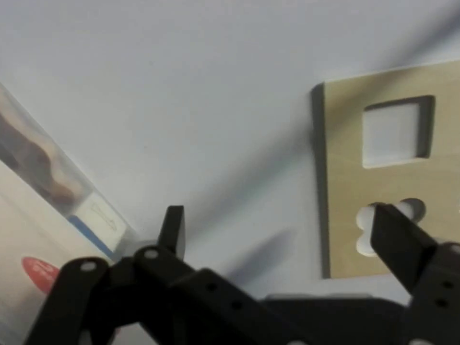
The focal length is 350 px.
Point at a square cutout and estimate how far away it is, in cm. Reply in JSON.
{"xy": [397, 120], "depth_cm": 18.1}
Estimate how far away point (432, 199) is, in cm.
20.0
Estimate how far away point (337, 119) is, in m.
0.181
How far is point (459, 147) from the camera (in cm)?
18.6
